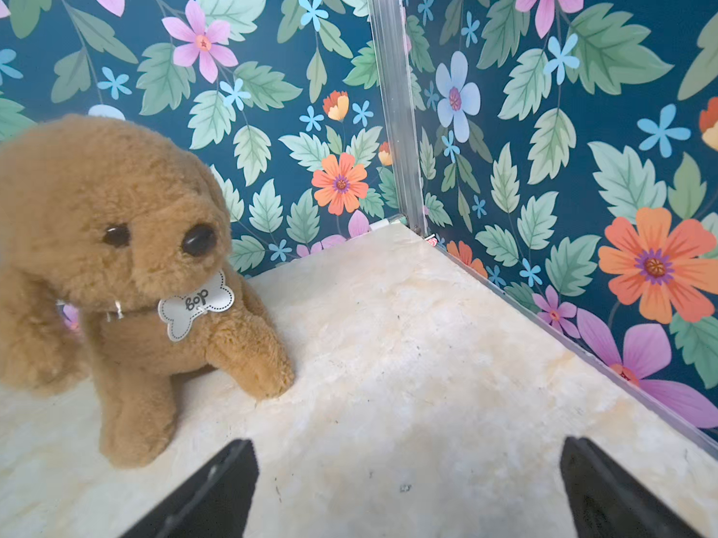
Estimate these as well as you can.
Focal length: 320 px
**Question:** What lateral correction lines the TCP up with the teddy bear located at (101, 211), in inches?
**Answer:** 6.6in left.

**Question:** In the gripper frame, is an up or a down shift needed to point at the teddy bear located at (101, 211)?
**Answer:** Up.

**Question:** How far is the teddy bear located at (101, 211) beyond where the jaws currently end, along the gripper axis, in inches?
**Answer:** 4.4in.

